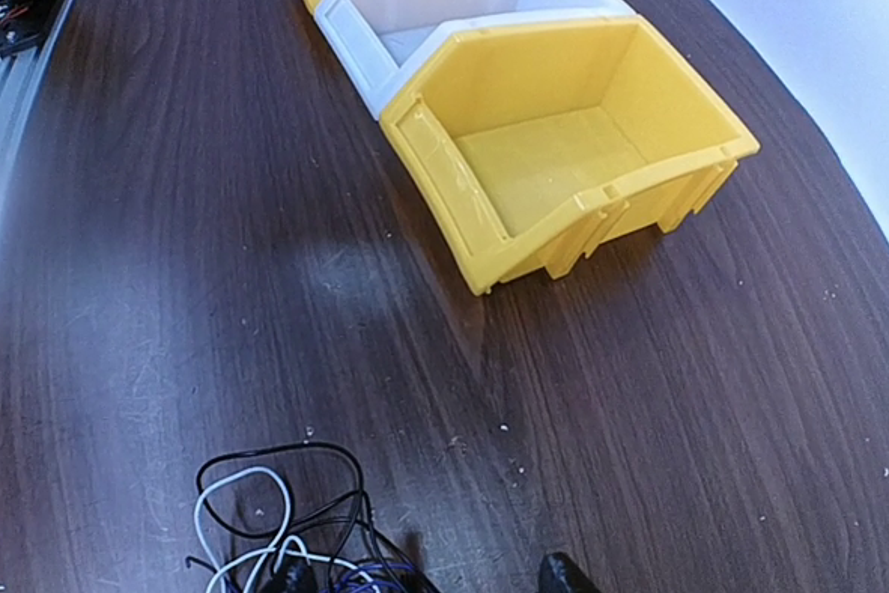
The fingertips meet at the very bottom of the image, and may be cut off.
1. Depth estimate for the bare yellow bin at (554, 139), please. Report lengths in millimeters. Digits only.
314
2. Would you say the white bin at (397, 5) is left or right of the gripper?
left
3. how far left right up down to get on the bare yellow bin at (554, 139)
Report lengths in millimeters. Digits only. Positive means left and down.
(-85, -63)
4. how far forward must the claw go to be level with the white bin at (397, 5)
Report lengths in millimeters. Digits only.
324
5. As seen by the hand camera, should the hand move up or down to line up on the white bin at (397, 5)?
up
